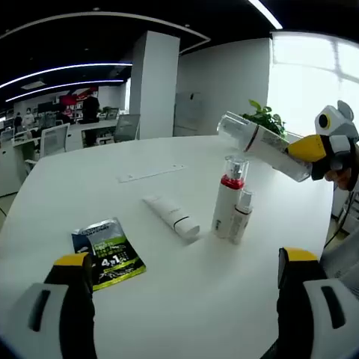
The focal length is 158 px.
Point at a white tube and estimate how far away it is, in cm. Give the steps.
Position in the image: (173, 215)
Opposite edges: (166, 223), (180, 208)
Apparent size = sqrt((180 - 166)^2 + (223 - 208)^2) = 21 px
Actual size: about 4.4 cm
Depth = focal length * actual size / apparent size = 158 * 4.4 / 21 = 33.1 cm
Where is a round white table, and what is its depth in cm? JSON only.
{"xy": [78, 186], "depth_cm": 44.3}
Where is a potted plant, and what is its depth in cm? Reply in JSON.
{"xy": [265, 119], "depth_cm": 86.9}
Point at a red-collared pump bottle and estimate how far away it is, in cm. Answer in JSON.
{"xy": [226, 196], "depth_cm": 27.4}
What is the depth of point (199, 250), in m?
0.279
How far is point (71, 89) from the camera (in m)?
3.445
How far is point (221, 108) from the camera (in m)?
2.731
